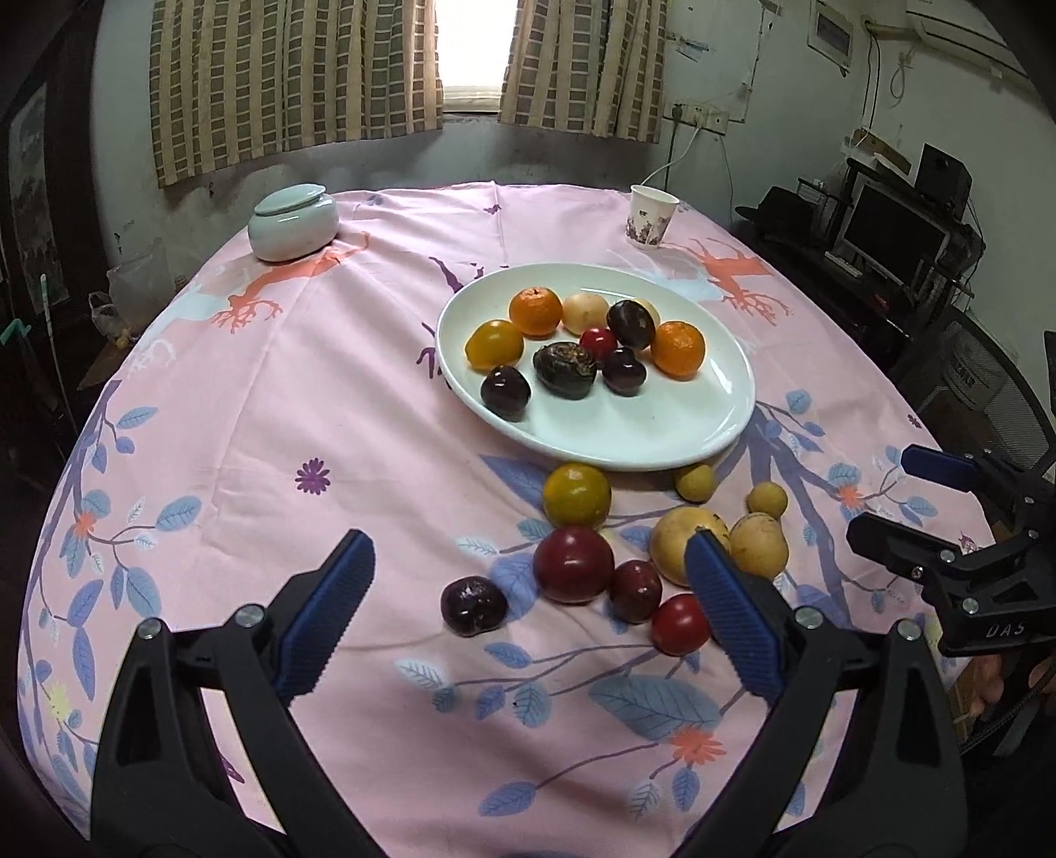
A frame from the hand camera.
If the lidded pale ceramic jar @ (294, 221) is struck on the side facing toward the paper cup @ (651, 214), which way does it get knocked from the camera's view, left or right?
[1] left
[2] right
[1] left
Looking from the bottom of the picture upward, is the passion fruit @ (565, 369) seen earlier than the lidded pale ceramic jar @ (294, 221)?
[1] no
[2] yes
[2] yes
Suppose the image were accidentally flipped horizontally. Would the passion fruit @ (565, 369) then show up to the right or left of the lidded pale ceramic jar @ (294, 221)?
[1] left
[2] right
[1] left
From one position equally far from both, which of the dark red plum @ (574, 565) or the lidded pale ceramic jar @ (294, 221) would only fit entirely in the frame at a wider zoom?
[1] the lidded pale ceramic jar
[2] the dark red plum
[1] the lidded pale ceramic jar
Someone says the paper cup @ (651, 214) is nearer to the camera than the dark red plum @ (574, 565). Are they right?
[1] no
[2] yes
[1] no
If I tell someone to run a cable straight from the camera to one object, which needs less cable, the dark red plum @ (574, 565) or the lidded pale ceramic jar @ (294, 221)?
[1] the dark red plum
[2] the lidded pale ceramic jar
[1] the dark red plum
